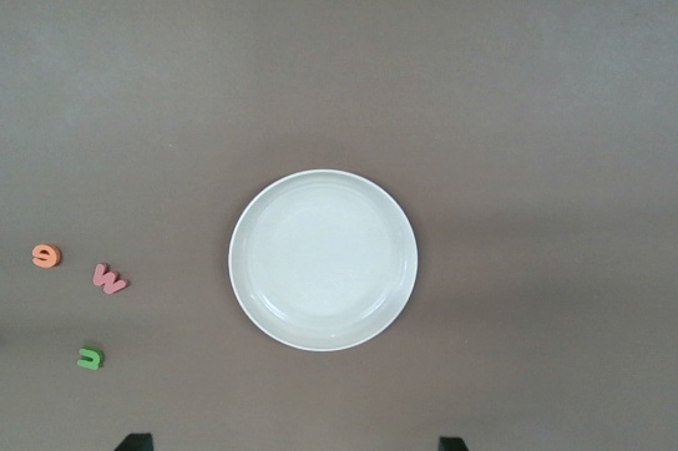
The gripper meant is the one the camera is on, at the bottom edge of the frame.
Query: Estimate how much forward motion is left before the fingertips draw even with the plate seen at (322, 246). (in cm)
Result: 36.6 cm along the approach axis.
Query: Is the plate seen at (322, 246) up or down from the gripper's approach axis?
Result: It's up.
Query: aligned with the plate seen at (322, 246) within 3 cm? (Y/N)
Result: N
